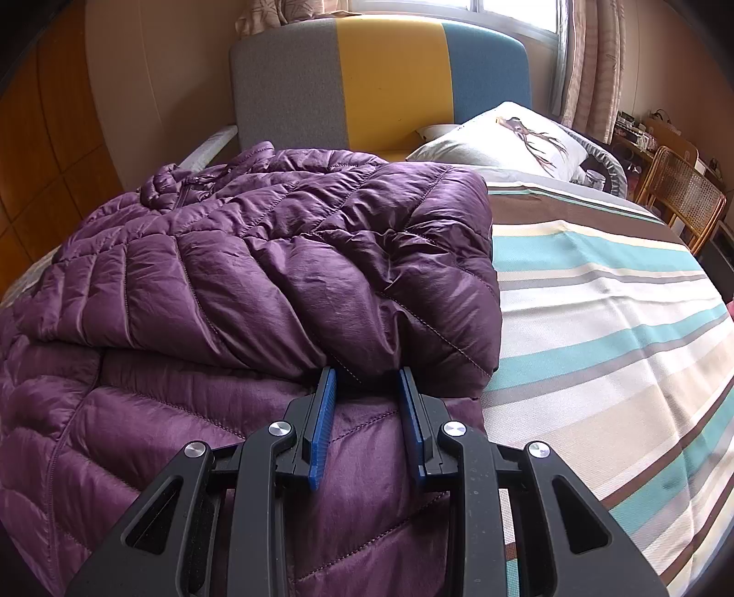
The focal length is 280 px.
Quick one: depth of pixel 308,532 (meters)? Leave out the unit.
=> 0.067
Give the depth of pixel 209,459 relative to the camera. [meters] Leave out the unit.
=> 0.061
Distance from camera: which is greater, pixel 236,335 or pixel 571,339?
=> pixel 571,339
